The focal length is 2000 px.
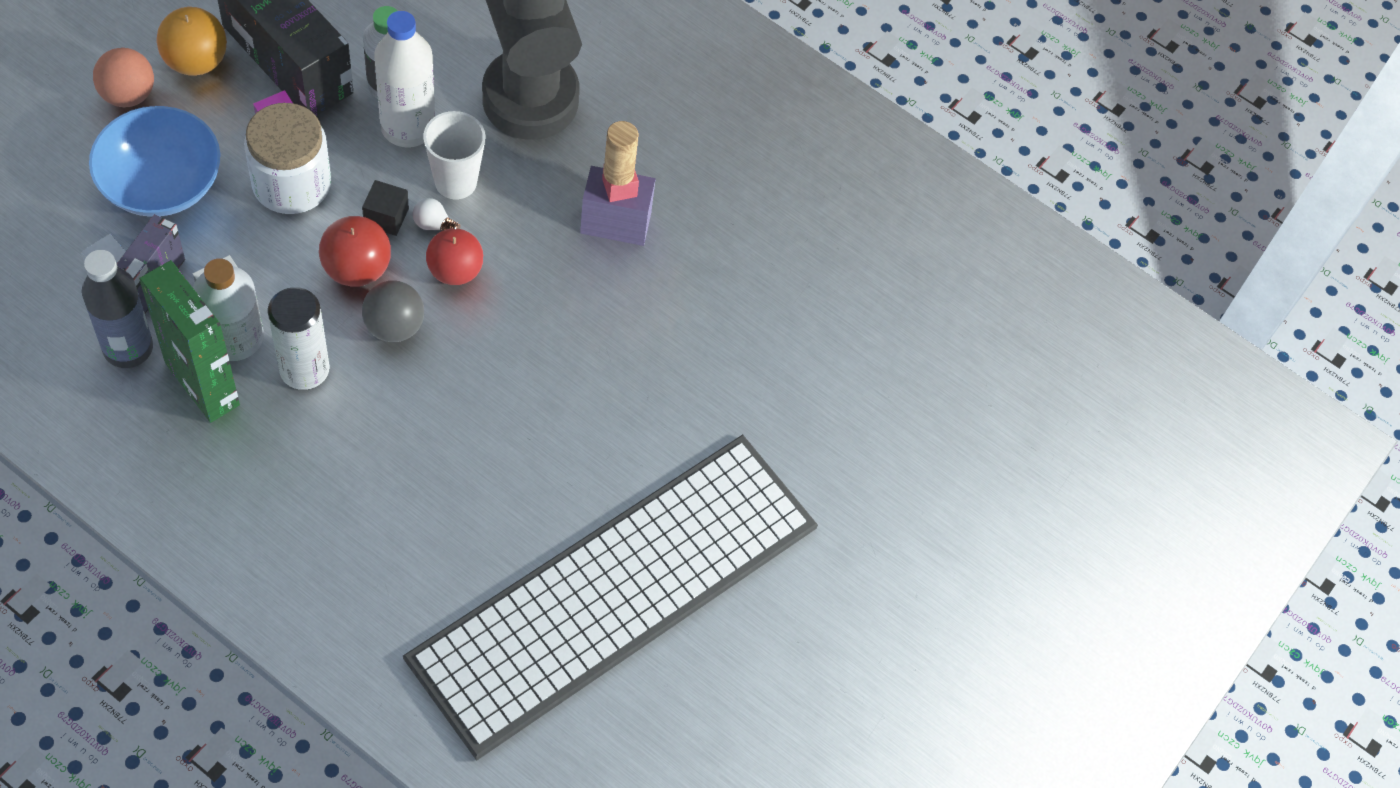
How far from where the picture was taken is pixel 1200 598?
2.124 m

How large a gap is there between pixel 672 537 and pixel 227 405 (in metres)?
0.490

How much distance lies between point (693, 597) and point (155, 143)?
0.807m

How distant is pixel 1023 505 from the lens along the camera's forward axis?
2.156 meters

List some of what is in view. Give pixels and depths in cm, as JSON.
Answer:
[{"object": "block", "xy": [386, 206], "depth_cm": 221.2}, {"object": "bottle", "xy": [404, 82], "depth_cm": 218.8}]

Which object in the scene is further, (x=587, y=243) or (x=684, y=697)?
(x=587, y=243)

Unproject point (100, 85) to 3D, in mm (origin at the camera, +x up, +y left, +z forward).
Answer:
(346, 672, 2242)

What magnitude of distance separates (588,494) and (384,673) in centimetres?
28.6

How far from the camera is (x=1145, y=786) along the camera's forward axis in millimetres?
2021

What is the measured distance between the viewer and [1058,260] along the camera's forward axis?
230.7 centimetres

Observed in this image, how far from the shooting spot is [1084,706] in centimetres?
205.5

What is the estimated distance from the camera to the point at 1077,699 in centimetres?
205.8

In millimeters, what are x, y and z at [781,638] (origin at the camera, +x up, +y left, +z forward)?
(-252, -84, 2060)

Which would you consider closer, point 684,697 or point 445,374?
point 684,697

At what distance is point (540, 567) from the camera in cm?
205.7

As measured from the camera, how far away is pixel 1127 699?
2.063m

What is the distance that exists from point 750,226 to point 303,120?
0.513 meters

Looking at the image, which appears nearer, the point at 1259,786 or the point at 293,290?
the point at 293,290
